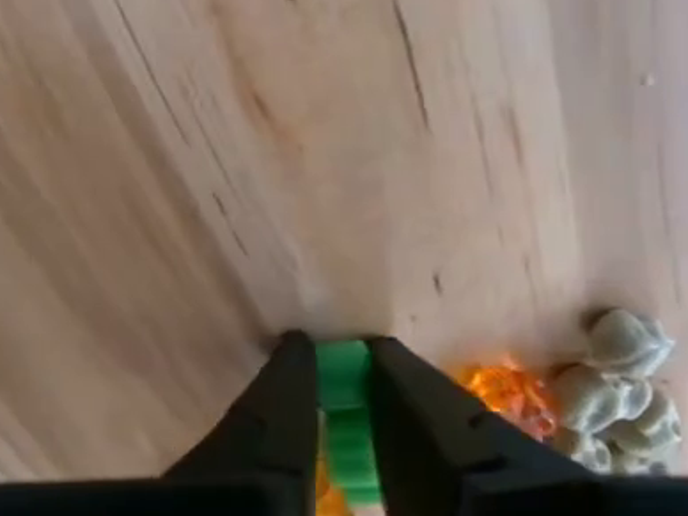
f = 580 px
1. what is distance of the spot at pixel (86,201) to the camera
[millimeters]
81 mm
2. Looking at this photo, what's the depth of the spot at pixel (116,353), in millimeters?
96 mm
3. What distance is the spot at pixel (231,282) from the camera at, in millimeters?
93 mm
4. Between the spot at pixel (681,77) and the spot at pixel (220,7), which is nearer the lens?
the spot at pixel (220,7)
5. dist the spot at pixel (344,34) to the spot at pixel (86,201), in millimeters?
44 mm
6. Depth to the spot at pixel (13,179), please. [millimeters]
77 mm
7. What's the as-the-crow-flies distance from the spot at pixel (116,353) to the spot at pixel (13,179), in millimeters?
34 mm
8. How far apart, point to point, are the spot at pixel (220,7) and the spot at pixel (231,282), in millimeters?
42 mm
